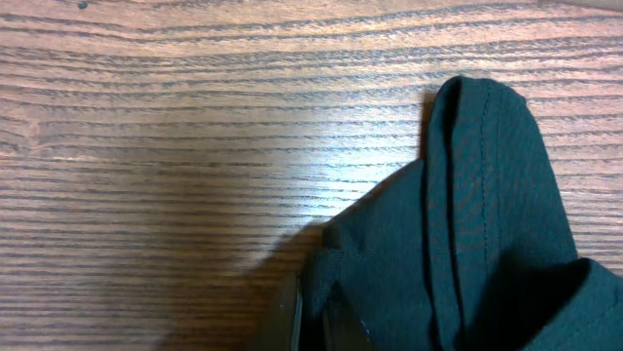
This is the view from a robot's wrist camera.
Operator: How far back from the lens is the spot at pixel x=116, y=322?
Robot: ~10.4 centimetres
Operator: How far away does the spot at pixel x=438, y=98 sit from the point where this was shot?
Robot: ~12.3 centimetres
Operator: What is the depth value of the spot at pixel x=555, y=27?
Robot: ~13.7 centimetres
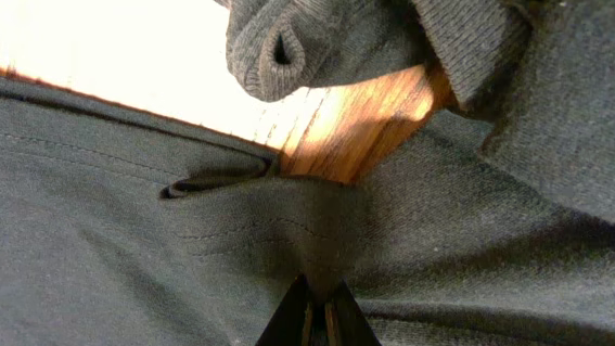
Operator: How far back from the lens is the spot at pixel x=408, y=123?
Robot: ~10.3 centimetres
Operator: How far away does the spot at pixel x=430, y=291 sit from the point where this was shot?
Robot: ~10.4 centimetres
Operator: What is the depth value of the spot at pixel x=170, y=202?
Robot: ~11.3 centimetres
